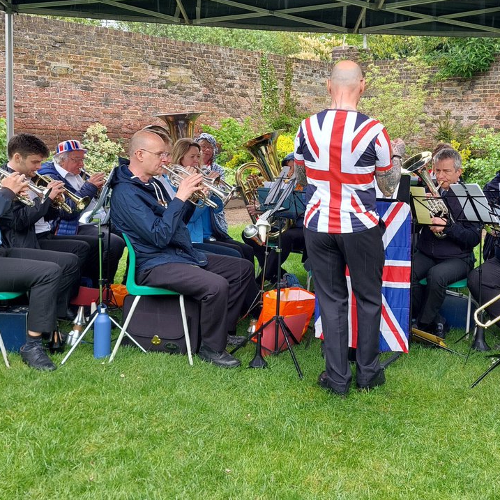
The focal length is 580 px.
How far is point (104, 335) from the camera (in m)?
3.877
